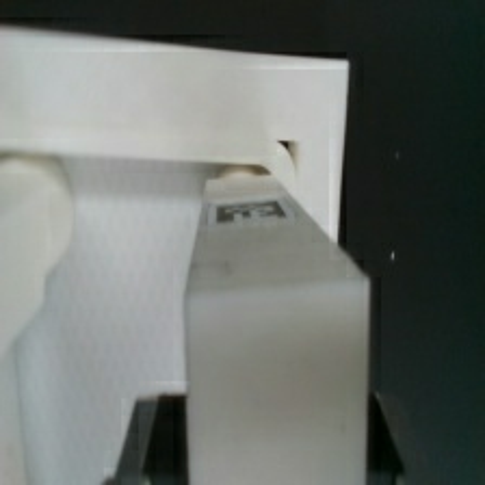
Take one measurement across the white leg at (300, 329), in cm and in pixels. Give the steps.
True size ≈ 3.5 cm
Edges: (187, 329), (369, 329)
Size in pixels = 369 − 187 = 182 px
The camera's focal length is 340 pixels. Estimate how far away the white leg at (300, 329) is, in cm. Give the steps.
Distance = focal length × true size ÷ size in pixels = 340 × 3.5 ÷ 182 = 6.5 cm
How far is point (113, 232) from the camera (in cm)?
18.2
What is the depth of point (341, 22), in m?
0.17
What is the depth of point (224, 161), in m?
0.15
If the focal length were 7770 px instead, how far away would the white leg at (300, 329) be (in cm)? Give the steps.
Distance = focal length × true size ÷ size in pixels = 7770 × 3.5 ÷ 182 = 149.4 cm
